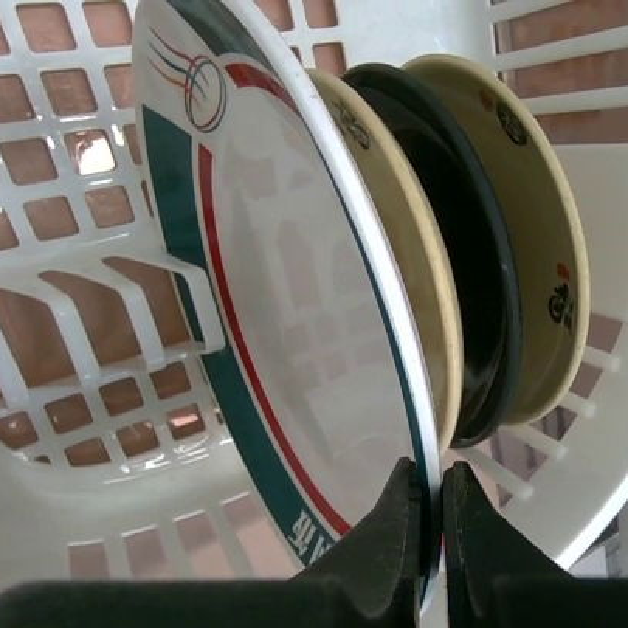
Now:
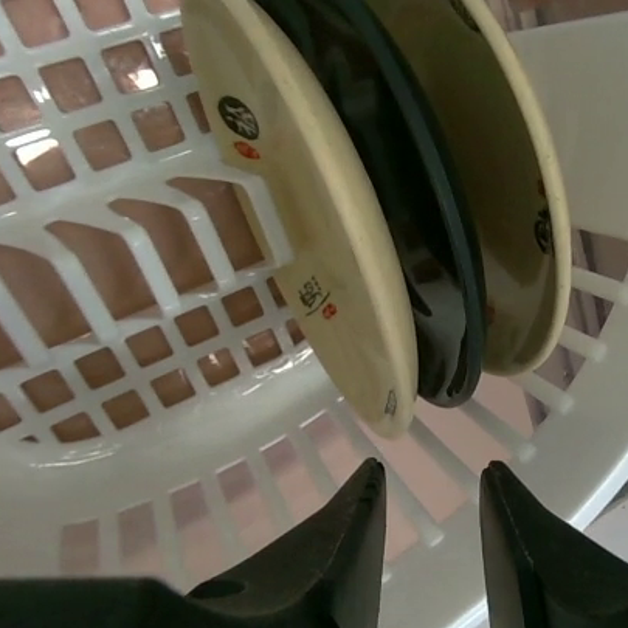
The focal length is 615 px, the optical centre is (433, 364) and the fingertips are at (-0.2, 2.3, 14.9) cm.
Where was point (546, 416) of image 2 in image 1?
[540, 464]
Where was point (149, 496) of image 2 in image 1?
[153, 523]
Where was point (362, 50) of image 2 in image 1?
[424, 141]
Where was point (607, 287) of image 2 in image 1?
[598, 357]
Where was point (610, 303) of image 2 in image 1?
[599, 370]
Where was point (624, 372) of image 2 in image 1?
[611, 427]
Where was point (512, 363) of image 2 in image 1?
[520, 413]
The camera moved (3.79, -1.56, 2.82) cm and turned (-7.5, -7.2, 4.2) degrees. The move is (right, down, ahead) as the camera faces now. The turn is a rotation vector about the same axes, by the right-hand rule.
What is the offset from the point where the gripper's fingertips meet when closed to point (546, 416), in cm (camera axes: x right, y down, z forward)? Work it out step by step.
Match in image 1: (540, 464)
Lens distortion: small
Corrected for the turn = (540, 464) rotated by (7.5, 7.2, -4.2) degrees = (624, 373)
Parallax in x = 624 - 546 = 78 px
Pixels from centre = 624 - 433 = 191 px
Depth = (focal length * move right - pixels from centre * move ahead) / parallax = (615 * 3.79 - 191 * 2.82) / 78 = (2330.85 - 538.62) / 78 = 1792.23 / 78 = 23.0 cm
Right of the camera = (x - centre x) * depth / focal length = (546 - 433) * 23.0 / 615 = 4.2 cm
Down from the camera = (y - centre y) * depth / focal length = (416 - 364) * 23.0 / 615 = 1.9 cm
From the fingertips = (right, down, depth) - fingertips = (4.2, 1.9, 23.0) - (-0.2, 2.3, 14.9) = (4.4, -0.4, 8.1) cm
Between the fingers? no
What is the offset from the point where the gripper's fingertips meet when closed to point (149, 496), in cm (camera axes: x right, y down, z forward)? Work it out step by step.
Match in image 1: (153, 523)
Lens distortion: small
Corrected for the turn = (153, 523) rotated by (7.5, 7.2, -4.2) degrees = (256, 450)
Parallax in x = 256 - 149 = 107 px
Pixels from centre = 256 - 433 = -177 px
Depth = (focal length * move right - pixels from centre * move ahead) / parallax = (615 * 3.79 - (-177) * 2.82) / 107 = (2330.85 - (-499.14)) / 107 = 2829.99 / 107 = 26.4 cm
Right of the camera ≈ -12.3 cm
Down from the camera ≈ 5.8 cm
From the fingertips = (right, down, depth) - fingertips = (-12.3, 5.8, 26.4) - (-0.2, 2.3, 14.9) = (-12.1, 3.5, 11.5) cm
Between the fingers? no
